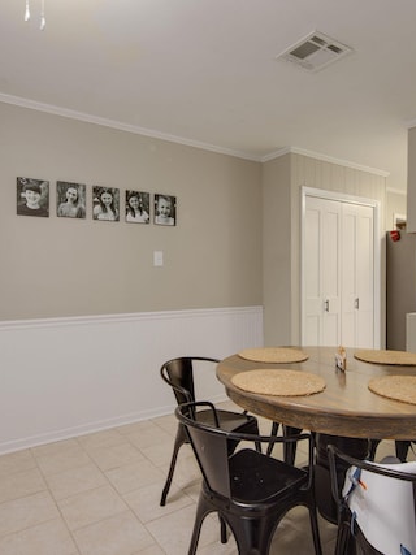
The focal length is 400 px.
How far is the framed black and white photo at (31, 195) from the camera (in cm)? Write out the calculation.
Edges: (32, 178), (32, 217)
Real span ≈ 28.5 cm
Apparent span = 217 − 178 = 39 px
Depth = focal length × real span ÷ apparent span = 400 × 28.5 ÷ 39 = 292.3 cm
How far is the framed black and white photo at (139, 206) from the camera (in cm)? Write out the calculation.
Edges: (137, 190), (138, 223)
Real span ≈ 28.4 cm
Apparent span = √((138 − 137)² + (223 − 190)²) = 33 px
Depth = focal length × real span ÷ apparent span = 400 × 28.4 ÷ 33 = 344.2 cm
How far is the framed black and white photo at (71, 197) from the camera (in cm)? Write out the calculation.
Edges: (71, 182), (71, 218)
Real span ≈ 28.5 cm
Apparent span = 218 − 182 = 36 px
Depth = focal length × real span ÷ apparent span = 400 × 28.5 ÷ 36 = 316.7 cm
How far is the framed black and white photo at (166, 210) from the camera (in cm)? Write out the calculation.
Edges: (164, 194), (164, 226)
Real span ≈ 28.8 cm
Apparent span = 226 − 194 = 32 px
Depth = focal length × real span ÷ apparent span = 400 × 28.8 ÷ 32 = 360.0 cm
